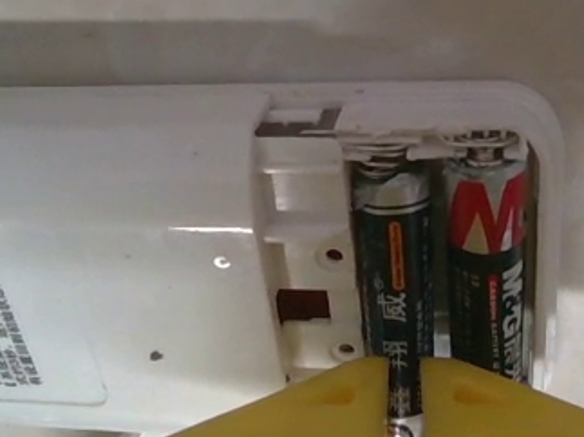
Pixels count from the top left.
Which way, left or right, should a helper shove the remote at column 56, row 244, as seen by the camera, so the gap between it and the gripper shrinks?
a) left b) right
b
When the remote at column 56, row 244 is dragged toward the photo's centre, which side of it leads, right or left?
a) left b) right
b
